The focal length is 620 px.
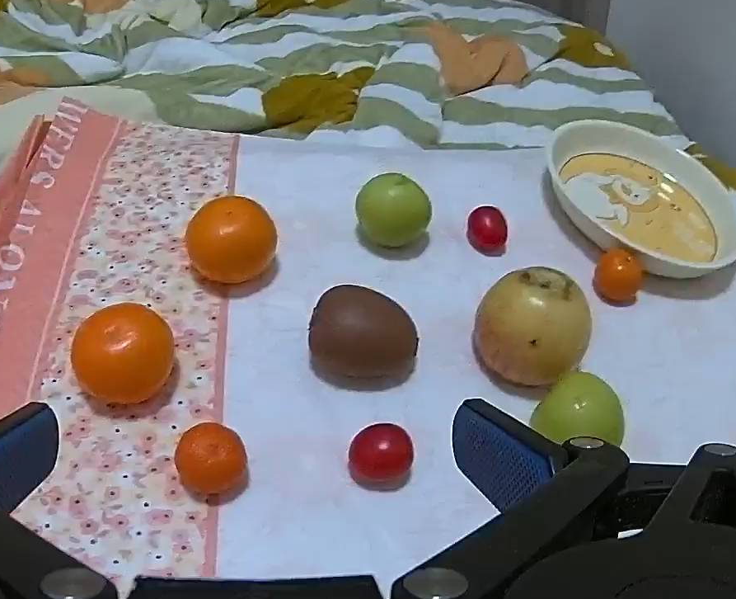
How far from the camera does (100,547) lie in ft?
0.880

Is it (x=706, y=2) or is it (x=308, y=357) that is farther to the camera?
(x=706, y=2)

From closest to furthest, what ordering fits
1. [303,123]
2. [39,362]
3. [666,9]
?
[39,362] → [303,123] → [666,9]

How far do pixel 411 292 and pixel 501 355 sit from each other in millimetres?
88

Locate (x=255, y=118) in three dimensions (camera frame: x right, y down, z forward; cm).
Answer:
(-16.0, -26.3, 85.8)

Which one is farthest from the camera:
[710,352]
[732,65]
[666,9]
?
[666,9]

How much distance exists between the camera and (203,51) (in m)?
0.937

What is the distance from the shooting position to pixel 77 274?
1.266ft

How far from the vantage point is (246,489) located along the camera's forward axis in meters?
0.306

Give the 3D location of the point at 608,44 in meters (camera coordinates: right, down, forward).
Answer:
(0.578, -0.566, 1.263)

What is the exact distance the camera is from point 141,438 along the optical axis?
0.315 m

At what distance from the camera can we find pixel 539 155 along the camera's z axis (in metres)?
0.560

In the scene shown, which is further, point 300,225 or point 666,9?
point 666,9

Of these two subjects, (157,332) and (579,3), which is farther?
(579,3)

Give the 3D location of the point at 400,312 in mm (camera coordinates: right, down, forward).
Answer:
(19, 7, 359)

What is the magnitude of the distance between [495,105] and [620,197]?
0.539 metres

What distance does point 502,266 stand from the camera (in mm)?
447

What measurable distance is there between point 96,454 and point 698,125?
131.6 cm

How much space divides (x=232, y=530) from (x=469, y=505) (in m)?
0.125

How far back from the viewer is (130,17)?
953mm

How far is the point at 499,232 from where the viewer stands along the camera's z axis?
447mm

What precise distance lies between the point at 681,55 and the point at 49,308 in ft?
4.436

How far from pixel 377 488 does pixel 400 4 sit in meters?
1.128
